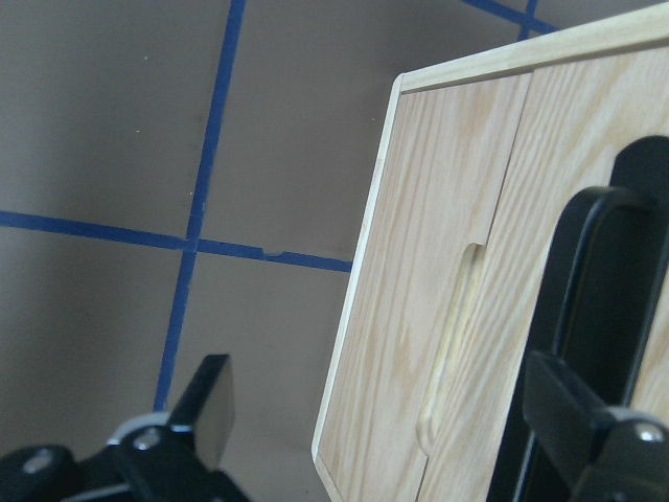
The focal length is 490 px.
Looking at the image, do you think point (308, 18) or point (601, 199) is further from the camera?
point (308, 18)

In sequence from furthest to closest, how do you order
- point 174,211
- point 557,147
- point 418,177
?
point 174,211, point 418,177, point 557,147

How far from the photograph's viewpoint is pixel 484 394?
0.776 ft

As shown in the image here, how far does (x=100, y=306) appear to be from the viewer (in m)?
0.35

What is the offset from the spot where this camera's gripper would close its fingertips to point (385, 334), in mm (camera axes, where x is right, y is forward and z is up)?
(18, 179, -20)

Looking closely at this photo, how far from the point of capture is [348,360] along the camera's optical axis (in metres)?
0.39

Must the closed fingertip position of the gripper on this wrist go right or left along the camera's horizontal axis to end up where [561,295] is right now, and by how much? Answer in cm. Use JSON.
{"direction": "right", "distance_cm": 6.2}

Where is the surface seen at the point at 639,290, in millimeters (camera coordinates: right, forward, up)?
(99, 163, -14)

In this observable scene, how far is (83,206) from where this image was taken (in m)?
0.33

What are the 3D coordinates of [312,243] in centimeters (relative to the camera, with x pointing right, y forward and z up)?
(-2.5, 39.0, 0.5)

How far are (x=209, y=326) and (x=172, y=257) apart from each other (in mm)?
61

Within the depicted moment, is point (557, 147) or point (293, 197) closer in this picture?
point (557, 147)

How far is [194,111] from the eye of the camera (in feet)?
1.11

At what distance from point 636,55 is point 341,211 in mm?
239

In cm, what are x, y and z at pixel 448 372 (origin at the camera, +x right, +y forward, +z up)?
(5.8, 26.9, -6.8)

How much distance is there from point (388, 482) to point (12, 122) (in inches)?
12.85

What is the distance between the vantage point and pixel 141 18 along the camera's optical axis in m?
0.32

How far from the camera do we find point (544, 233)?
0.22m

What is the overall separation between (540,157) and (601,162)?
33 mm

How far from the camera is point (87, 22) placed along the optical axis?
1.005 feet

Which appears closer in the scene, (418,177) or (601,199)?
(601,199)

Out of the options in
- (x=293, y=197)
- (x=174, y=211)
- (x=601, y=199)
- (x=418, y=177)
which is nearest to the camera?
(x=601, y=199)

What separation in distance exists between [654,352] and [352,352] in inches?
9.55

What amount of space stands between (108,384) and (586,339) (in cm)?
32.9

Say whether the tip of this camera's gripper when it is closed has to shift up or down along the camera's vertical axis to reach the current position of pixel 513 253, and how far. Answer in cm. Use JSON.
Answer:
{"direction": "up", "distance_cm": 3.7}

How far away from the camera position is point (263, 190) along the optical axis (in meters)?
0.37

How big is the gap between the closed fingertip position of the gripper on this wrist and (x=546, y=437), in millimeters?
53
